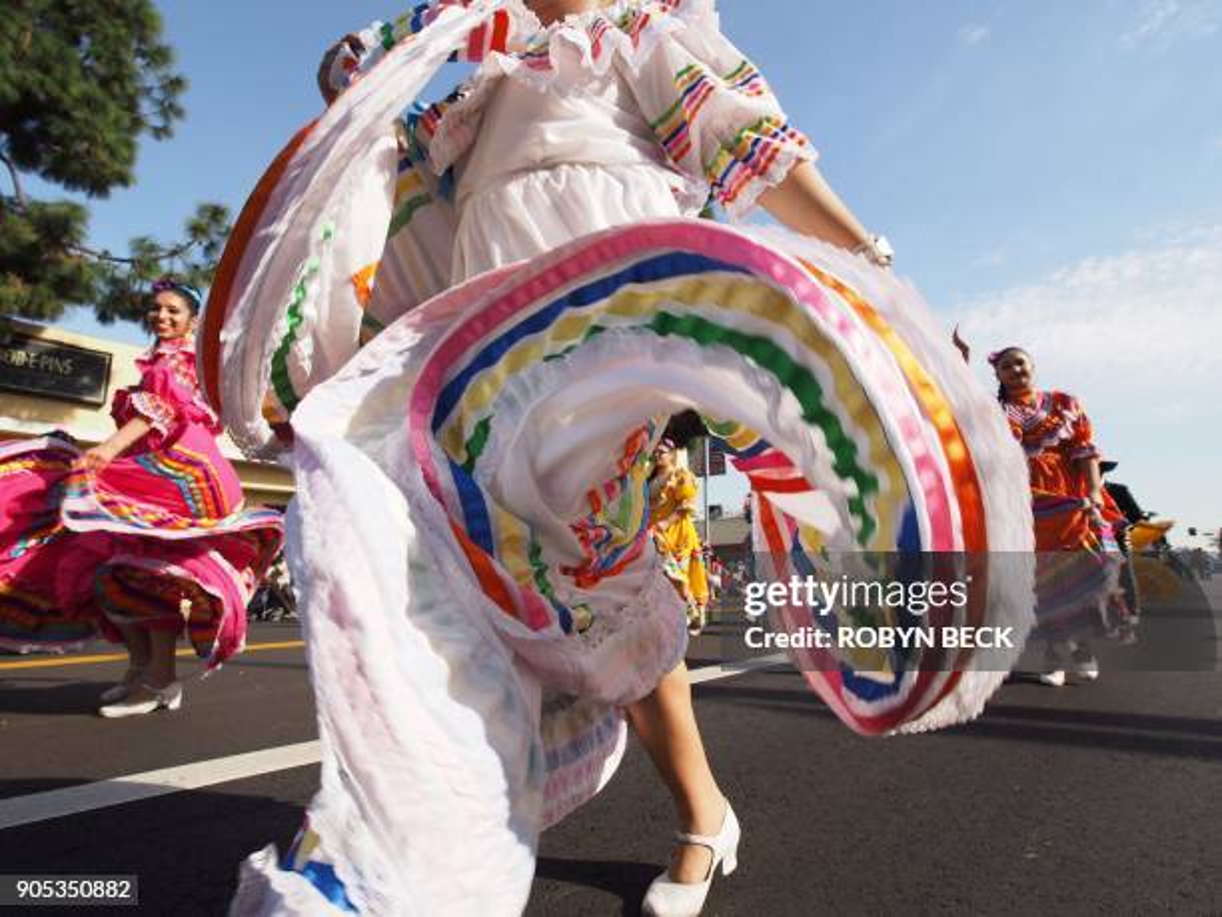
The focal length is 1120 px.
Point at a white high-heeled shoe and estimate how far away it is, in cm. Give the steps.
Position in the image: (144, 704)
Opposite edges: (98, 712), (180, 692)
Apparent size = √((180 − 98)² + (712 − 692)²) = 84 px
Actual size ≈ 27.3 cm
Depth = focal length × actual size ÷ apparent size = 1120 × 27.3 ÷ 84 = 364.0 cm
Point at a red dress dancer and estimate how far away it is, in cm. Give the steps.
Position in the image: (1065, 520)
Opposite edges: (1025, 352), (1093, 680)
Apparent size = √((1093 − 1025)² + (680 − 352)²) = 335 px
Actual size ≈ 140.7 cm
Depth = focal length × actual size ÷ apparent size = 1120 × 140.7 ÷ 335 = 470.4 cm
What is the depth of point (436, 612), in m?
1.582
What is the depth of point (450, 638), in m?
1.578
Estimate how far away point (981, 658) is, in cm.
144.3
